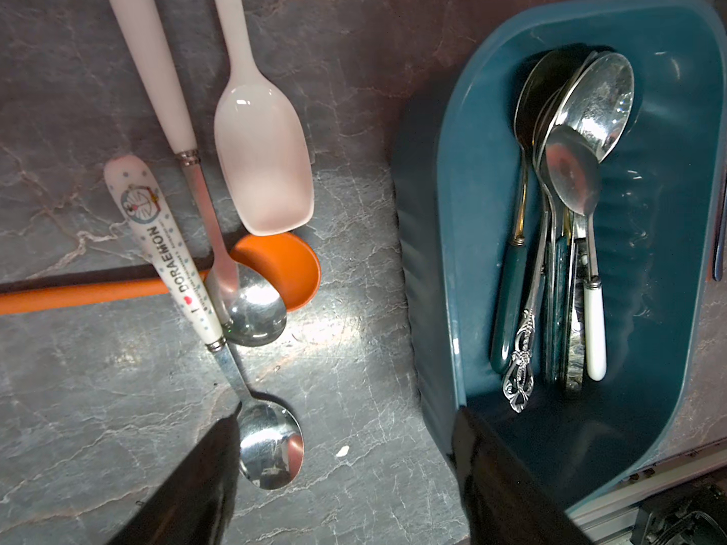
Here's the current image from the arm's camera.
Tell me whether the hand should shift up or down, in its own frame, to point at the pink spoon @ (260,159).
up
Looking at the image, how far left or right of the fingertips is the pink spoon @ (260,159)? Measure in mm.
38 to the left
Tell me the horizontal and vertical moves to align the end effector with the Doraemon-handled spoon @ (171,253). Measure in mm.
70 to the left, 22 up
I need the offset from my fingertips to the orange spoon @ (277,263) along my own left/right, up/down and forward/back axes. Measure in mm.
33 to the left, 6 up, 77 forward
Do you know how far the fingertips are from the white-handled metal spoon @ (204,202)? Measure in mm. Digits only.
104
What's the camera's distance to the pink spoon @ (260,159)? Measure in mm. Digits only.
147
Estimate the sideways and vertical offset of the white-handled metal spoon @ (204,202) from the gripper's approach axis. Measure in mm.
62 to the left, 35 up
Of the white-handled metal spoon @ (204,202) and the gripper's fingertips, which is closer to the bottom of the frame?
the gripper's fingertips
